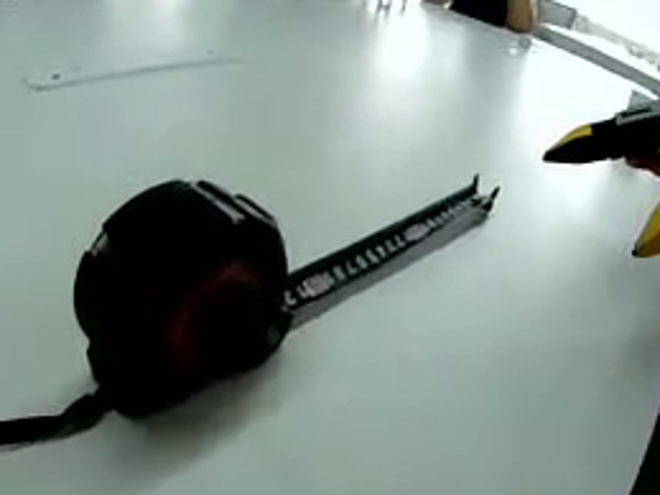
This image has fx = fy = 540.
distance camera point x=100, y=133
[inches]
Approximately 16.6 inches.
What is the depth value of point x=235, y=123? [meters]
Approximately 0.493 meters.
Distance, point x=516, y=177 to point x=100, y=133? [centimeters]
Approximately 40.9 centimeters.
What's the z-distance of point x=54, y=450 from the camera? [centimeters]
Approximately 18.3 centimeters.
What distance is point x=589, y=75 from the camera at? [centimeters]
Approximately 143.8 centimeters.
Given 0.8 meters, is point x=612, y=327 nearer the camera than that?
Yes.
